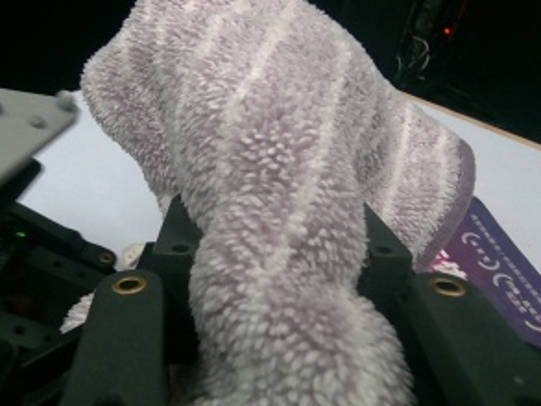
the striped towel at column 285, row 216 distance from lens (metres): 0.070
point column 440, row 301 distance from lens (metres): 0.069
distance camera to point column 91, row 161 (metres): 0.327
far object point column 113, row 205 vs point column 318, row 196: point column 113, row 205
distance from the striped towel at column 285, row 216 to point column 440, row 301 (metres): 0.029
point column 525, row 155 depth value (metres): 0.401
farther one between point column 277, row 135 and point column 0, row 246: point column 0, row 246
